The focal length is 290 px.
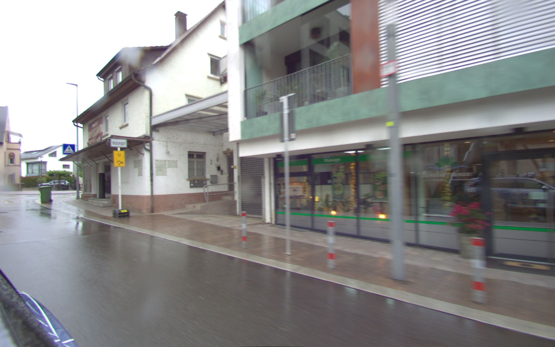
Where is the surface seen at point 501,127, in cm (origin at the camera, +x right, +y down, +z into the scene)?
(425, -81, 536)

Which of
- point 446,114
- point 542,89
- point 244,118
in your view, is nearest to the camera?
point 542,89

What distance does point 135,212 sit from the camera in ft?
42.1

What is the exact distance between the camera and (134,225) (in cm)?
1305

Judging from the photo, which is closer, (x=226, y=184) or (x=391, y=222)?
(x=391, y=222)

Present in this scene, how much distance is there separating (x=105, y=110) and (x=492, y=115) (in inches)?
715

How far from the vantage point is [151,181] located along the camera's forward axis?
12.3 meters

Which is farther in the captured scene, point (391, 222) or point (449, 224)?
point (391, 222)

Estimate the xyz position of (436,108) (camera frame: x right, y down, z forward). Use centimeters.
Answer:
(312, -118, 550)

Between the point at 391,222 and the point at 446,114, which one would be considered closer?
the point at 446,114

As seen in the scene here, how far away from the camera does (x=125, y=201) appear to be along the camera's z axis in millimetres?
13945

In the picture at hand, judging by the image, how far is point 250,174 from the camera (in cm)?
1358

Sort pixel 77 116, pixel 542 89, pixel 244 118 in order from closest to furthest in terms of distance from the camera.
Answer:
pixel 542 89 < pixel 244 118 < pixel 77 116

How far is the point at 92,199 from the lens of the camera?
17751 millimetres

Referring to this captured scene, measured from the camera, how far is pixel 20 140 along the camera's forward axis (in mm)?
45649

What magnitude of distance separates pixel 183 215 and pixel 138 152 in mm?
3308

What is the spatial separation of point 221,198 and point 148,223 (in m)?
3.82

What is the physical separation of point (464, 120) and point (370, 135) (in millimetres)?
1740

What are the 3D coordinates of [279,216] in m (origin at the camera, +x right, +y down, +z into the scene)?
(0.21, 1.44, 9.83)

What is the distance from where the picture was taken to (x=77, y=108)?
20948 mm

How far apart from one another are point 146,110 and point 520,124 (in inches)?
493

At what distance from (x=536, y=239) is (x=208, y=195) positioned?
39.9 ft

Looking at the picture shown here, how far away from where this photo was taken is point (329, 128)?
705 cm
